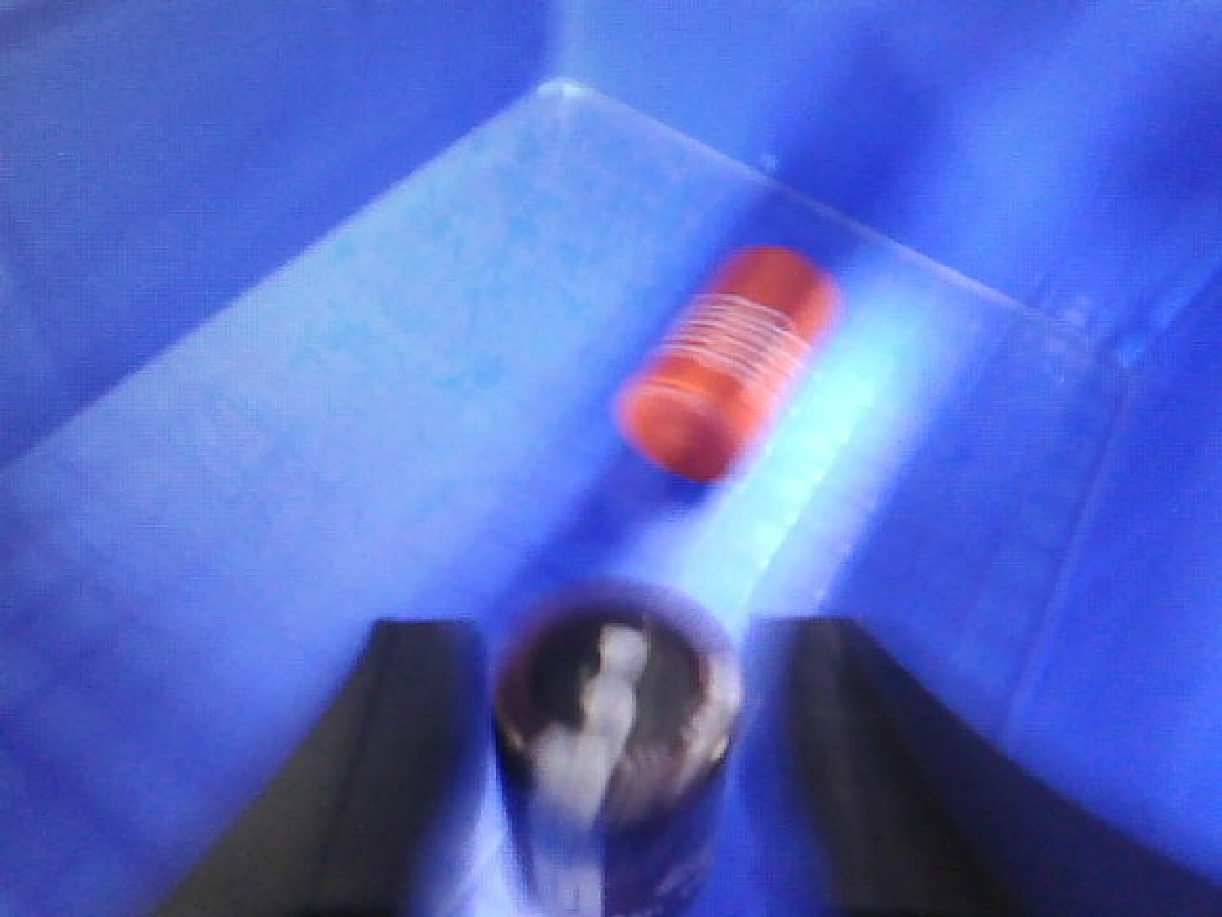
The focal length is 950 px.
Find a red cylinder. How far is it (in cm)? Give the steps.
Location: (728, 358)
Endpoints: (678, 320), (779, 398)
Size in the image = sqrt((779 - 678)^2 + (398 - 320)^2) = 128 px
Actual size ≈ 4.5 cm
Depth = focal length * actual size / size in the image = 950 * 4.5 / 128 = 33.4 cm
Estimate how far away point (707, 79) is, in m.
0.418
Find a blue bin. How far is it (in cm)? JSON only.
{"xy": [344, 442], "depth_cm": 33.2}
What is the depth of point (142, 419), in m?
0.321
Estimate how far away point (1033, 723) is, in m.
0.287
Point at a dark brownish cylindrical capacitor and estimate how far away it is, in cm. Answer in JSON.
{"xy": [617, 738], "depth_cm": 11.3}
